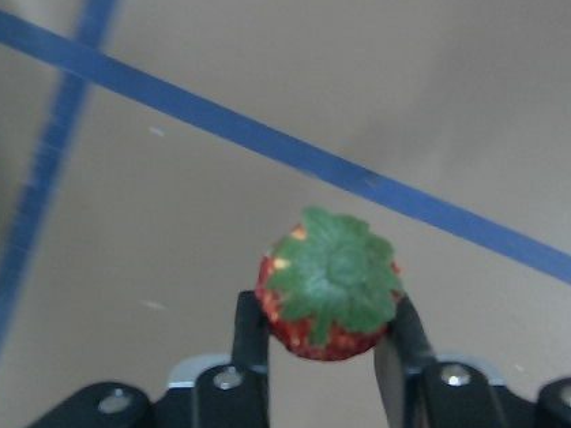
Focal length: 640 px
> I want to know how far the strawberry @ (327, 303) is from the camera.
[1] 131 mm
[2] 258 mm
[1] 131 mm
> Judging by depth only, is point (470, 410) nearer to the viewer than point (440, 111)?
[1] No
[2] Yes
[2] Yes
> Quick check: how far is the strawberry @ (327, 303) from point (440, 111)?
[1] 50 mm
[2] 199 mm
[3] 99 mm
[3] 99 mm
